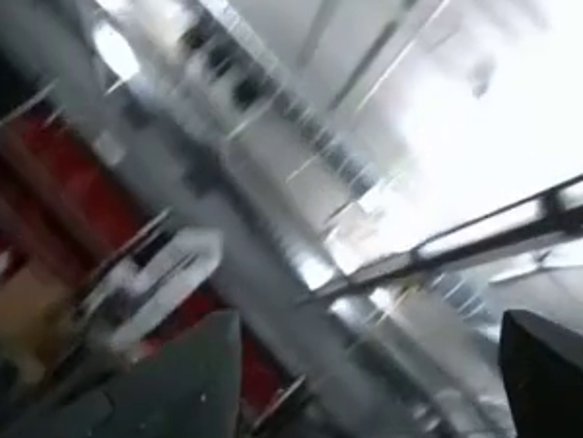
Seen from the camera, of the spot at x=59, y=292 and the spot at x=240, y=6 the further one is the spot at x=240, y=6.
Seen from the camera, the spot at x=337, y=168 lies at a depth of 4.00 m.
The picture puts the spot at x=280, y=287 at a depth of 4.97 m.
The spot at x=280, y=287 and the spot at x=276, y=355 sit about 0.53 m from each other.
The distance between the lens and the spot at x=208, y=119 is 4.67 m.
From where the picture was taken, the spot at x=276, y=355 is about 4.86 m away.
